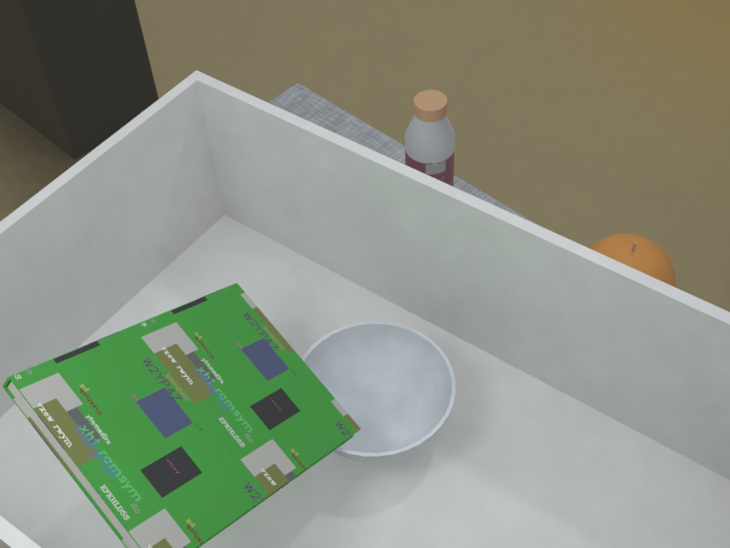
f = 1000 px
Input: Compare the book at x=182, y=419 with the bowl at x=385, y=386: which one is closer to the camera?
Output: book
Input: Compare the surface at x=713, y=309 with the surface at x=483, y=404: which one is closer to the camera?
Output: surface at x=713, y=309
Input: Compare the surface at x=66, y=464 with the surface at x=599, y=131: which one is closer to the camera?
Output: surface at x=66, y=464
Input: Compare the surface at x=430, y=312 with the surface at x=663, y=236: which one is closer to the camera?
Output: surface at x=430, y=312
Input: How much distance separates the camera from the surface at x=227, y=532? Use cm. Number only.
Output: 77.1
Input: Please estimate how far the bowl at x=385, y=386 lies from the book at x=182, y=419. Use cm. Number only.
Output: 22.2
